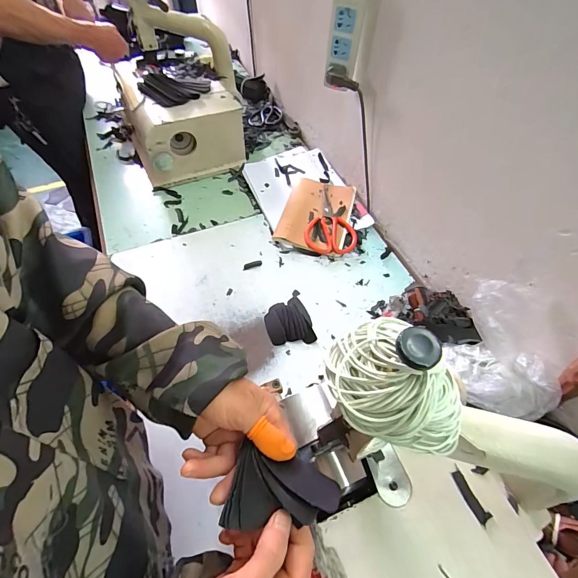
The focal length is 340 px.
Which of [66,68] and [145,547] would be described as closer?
[145,547]

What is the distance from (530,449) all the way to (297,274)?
46.8 centimetres

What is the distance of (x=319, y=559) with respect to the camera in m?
0.306

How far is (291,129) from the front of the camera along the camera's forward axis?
94.4 centimetres

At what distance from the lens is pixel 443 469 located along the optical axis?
34.6 centimetres

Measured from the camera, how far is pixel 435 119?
540mm

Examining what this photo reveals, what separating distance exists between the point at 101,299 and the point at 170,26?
73.2 centimetres

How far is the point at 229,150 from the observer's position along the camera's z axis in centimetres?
81.0

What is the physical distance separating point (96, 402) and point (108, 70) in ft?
3.895

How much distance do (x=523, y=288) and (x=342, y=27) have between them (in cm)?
50.5

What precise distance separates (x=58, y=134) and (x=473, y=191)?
1005mm

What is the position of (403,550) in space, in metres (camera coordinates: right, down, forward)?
(0.103, 0.233, 0.310)

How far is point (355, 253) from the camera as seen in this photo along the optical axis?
0.695m

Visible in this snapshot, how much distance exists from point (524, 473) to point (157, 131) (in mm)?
789

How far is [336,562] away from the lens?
304 mm

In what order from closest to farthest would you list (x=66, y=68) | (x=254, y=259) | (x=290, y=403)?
(x=290, y=403) < (x=254, y=259) < (x=66, y=68)

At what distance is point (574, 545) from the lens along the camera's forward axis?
0.382 meters

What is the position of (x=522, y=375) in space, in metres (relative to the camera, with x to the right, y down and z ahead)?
(0.295, 0.109, 0.427)

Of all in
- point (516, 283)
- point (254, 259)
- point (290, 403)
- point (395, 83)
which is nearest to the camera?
point (290, 403)

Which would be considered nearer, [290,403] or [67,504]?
[67,504]

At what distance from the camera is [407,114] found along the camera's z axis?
577mm

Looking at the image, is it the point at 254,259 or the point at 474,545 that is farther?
the point at 254,259

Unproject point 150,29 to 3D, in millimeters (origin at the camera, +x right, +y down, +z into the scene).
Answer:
(-310, -583, 764)
